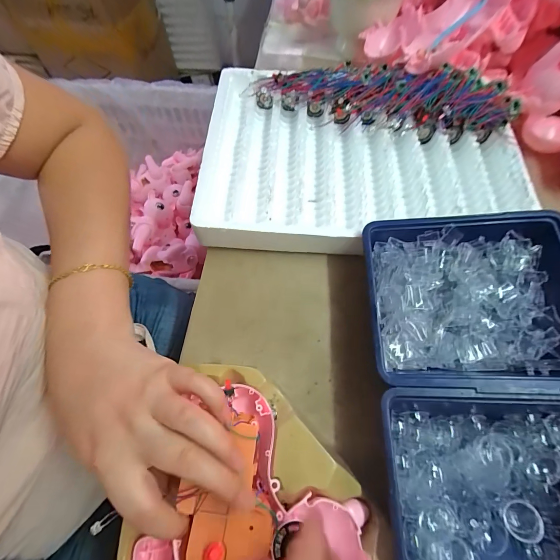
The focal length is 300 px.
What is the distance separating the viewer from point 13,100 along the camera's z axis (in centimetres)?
20.3

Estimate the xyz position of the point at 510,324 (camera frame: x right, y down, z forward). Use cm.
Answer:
(19.3, 3.7, 25.0)

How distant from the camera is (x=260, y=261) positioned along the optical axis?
1.042 ft

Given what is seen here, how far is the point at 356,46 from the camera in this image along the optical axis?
419 millimetres

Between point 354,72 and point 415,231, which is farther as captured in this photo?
point 354,72

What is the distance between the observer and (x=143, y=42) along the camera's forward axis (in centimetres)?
112.4

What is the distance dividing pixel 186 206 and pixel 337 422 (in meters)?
0.70

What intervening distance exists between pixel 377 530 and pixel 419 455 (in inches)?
2.32

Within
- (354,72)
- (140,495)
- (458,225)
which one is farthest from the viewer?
(354,72)

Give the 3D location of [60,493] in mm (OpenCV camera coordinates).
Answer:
(-184, 179, 250)

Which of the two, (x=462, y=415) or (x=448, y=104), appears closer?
(x=462, y=415)

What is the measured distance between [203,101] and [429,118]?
77.7cm

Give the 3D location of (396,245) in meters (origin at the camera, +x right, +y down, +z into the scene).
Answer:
(0.108, -0.032, 0.276)

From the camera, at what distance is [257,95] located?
38.9 centimetres

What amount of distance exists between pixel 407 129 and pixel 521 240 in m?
0.18

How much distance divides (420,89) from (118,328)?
40.0 cm

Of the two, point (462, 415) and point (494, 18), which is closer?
point (462, 415)

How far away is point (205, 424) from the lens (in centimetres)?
16.6

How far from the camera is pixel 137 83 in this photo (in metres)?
0.91

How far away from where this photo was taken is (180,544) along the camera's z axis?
187mm

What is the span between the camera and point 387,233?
0.28 m

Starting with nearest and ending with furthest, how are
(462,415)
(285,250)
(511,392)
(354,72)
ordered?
(511,392)
(462,415)
(285,250)
(354,72)

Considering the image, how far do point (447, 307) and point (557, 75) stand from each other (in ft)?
0.90
